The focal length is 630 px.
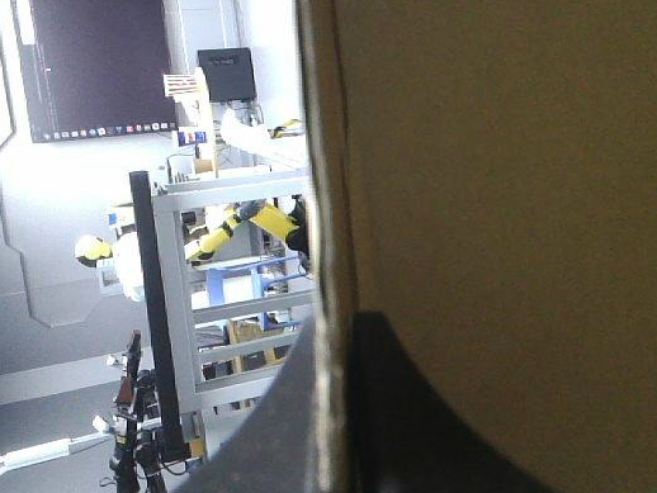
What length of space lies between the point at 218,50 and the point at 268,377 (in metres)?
3.94

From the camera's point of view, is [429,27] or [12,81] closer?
[429,27]

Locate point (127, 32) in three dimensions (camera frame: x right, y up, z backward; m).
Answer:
(-1.597, 1.707, -4.924)

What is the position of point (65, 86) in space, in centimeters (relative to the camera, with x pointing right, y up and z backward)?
(-204.5, 124.8, -486.6)

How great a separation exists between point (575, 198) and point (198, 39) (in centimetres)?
534.8

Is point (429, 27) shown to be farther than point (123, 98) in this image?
No

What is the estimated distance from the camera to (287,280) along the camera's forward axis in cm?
374.4

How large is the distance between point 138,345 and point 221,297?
166.9 cm

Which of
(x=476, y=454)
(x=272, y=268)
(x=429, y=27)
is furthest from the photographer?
(x=272, y=268)

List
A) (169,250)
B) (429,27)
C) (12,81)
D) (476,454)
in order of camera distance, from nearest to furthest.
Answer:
1. (476,454)
2. (429,27)
3. (169,250)
4. (12,81)

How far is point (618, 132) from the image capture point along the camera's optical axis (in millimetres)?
173

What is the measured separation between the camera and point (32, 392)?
4.97 meters

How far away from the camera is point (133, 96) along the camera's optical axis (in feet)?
16.49

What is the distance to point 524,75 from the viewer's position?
6.60 inches

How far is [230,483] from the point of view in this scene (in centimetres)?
7.0

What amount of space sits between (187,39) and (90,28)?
0.73 m

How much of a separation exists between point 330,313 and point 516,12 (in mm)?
106

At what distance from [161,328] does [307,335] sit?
1623 millimetres

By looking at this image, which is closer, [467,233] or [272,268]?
[467,233]

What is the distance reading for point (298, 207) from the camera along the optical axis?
343.1 cm

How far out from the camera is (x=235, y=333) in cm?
348.2

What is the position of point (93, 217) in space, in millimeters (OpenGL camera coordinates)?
(-1881, 239, -5075)

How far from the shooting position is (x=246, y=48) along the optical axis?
5168mm
